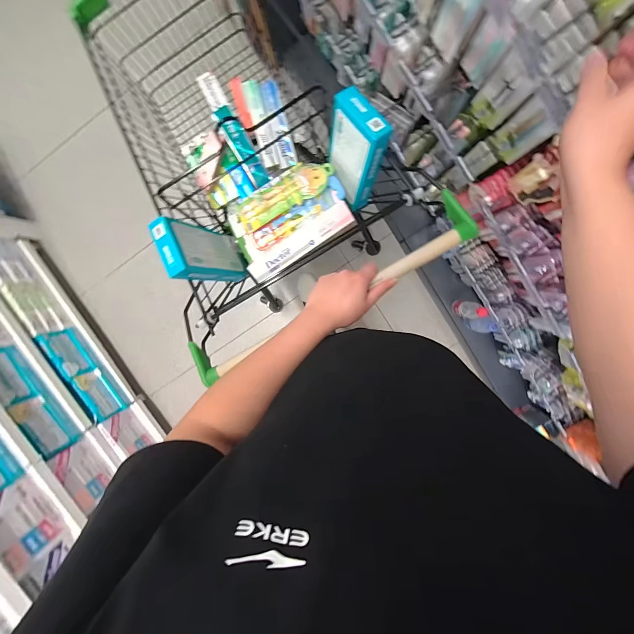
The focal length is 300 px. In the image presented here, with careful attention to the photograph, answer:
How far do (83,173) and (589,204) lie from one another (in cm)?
187.5

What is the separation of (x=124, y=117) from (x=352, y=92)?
19.77 inches

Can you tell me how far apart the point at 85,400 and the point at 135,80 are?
1.103 metres

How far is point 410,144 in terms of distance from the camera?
0.963m

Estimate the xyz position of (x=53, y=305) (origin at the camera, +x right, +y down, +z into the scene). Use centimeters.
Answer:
(-111.3, -5.0, 126.8)

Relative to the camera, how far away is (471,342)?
1.209 metres

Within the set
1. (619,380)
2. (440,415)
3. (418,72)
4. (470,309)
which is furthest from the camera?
(470,309)

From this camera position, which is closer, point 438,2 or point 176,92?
point 438,2

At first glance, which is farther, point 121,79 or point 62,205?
point 62,205

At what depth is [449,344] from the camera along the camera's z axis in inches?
50.04

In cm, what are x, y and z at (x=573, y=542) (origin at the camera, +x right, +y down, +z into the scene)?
(27.1, 23.8, 31.6)

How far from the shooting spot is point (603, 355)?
0.957 feet

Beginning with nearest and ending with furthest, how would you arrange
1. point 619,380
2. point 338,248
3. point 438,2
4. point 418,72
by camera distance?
point 619,380
point 438,2
point 418,72
point 338,248

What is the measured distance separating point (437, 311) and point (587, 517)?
995 mm

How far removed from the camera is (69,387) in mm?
1146

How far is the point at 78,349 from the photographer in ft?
4.124

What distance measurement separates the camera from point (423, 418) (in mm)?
451

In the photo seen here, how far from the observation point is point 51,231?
4.505 feet

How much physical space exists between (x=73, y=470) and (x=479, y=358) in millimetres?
1530

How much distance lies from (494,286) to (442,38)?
0.671 m

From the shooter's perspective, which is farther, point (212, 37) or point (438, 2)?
point (212, 37)

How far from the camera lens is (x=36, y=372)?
1.089m

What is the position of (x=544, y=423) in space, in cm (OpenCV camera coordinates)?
(82.8, 38.7, 109.0)
